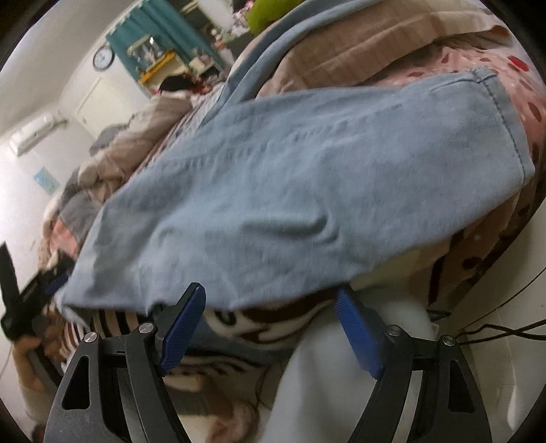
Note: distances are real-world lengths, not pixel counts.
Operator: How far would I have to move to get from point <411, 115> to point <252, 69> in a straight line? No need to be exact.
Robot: 17 cm
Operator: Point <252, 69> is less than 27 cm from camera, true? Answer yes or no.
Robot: Yes
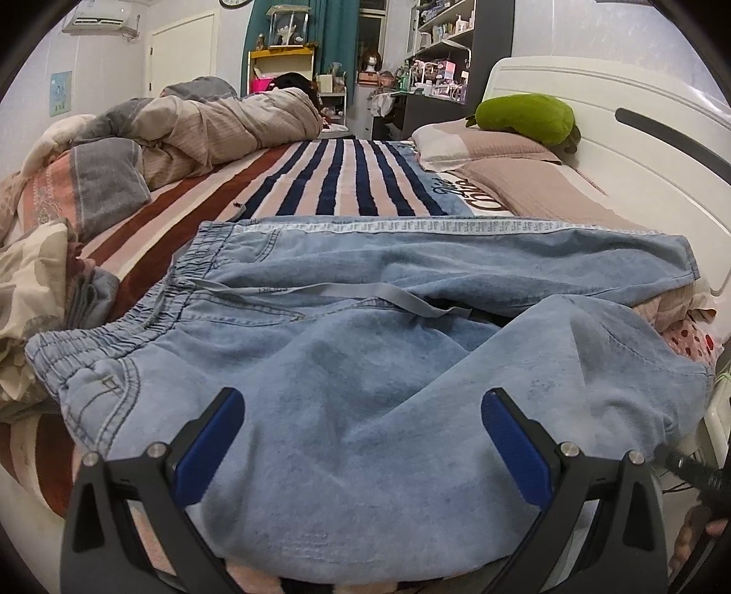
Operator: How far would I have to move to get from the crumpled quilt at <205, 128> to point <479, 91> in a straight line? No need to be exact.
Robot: 141 cm
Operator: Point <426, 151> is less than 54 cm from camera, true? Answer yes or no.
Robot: No
